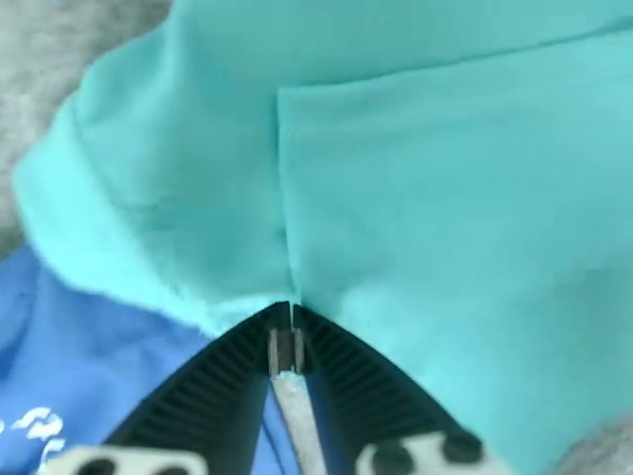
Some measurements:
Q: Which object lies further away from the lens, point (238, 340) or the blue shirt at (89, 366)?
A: The blue shirt at (89, 366) is further.
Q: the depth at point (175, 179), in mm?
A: About 122 mm.
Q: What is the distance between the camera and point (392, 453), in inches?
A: 2.9 in from the camera.
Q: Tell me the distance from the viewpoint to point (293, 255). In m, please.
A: That's 0.137 m.
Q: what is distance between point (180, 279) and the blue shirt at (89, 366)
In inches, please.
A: I'd say 2.4 in.
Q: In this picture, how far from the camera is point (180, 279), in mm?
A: 127 mm.
